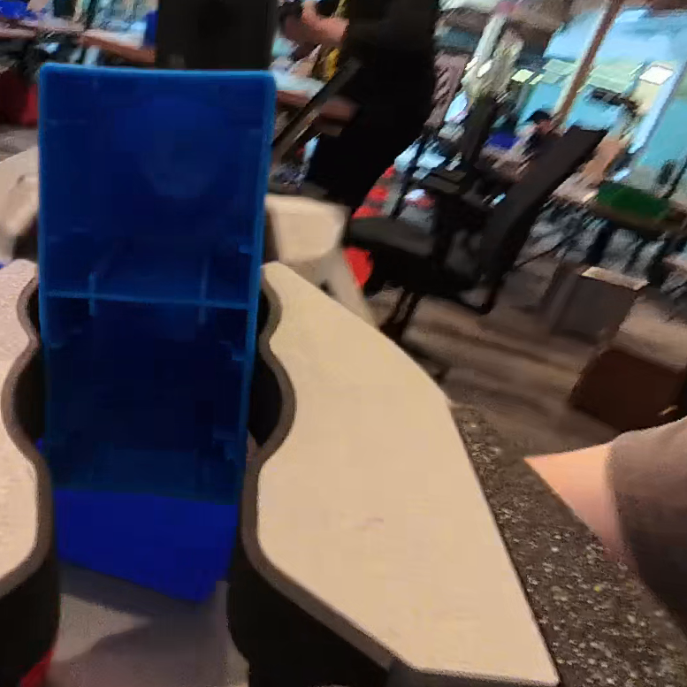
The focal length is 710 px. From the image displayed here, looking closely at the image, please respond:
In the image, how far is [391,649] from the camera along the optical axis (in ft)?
0.226

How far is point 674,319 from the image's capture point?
5291 millimetres

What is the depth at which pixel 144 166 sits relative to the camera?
95 mm

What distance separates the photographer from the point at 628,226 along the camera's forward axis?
4.629m

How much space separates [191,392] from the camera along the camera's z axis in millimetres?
110
